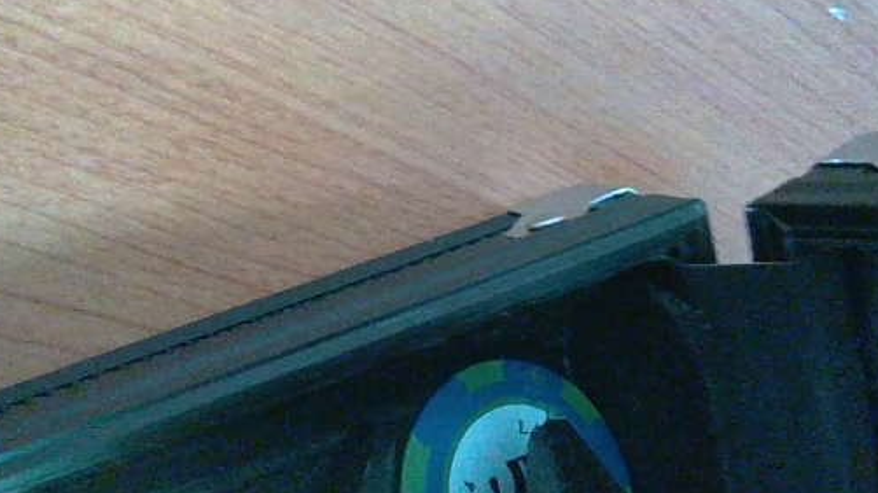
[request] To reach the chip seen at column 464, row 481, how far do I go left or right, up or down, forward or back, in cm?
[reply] right by 0.1 / down by 0.1 / back by 0.4
